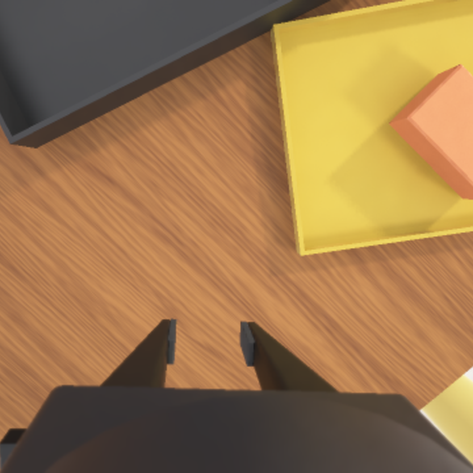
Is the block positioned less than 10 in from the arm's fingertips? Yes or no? Yes
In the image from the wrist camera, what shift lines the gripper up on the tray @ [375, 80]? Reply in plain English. Correction is 4.4 in right and 4.8 in up.
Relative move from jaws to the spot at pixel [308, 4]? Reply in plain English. The move is 2.5 in right, 6.4 in up and 3.9 in forward.
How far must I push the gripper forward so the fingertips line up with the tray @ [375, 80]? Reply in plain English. 4.3 in or so.
